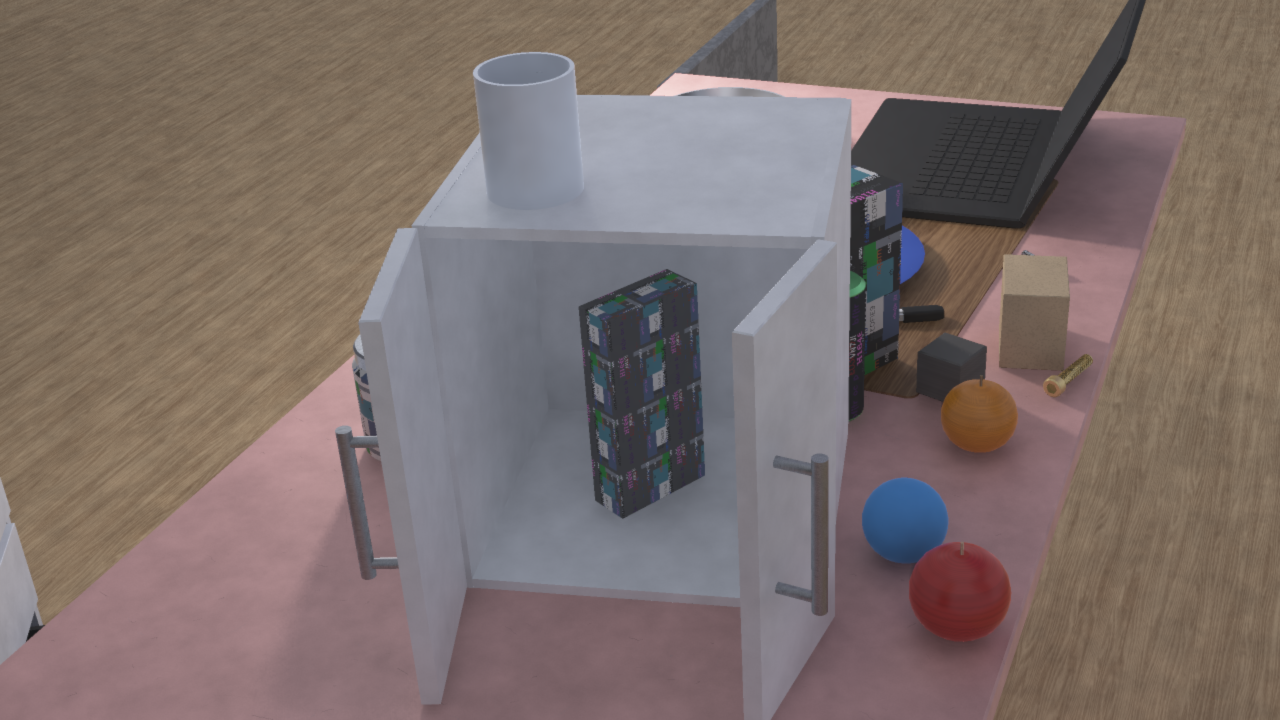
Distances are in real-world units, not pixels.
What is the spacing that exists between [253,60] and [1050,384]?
13.306ft

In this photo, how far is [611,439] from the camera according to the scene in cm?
125.3

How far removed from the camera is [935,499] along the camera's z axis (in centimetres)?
120.1

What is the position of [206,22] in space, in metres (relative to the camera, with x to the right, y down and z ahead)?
(-1.500, -1.168, 5.413)

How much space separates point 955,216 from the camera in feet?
5.75

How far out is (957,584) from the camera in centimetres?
110.7

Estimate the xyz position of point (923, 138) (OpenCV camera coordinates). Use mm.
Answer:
(353, -276, 1949)

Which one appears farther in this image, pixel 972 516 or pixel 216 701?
pixel 972 516

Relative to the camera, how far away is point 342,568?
4.146 feet

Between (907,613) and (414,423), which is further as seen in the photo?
(907,613)

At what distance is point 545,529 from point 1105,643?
53.35 inches

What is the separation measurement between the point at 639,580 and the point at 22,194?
134.22 inches

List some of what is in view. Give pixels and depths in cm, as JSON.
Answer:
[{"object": "cube", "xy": [948, 365], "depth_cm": 140.5}, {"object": "mug", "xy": [529, 130], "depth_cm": 106.3}]

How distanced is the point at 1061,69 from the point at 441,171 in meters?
1.82

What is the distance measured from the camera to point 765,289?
1.34 metres

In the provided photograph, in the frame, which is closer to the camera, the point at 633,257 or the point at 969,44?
the point at 633,257

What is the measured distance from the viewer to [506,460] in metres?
1.31

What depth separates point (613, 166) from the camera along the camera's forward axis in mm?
1152
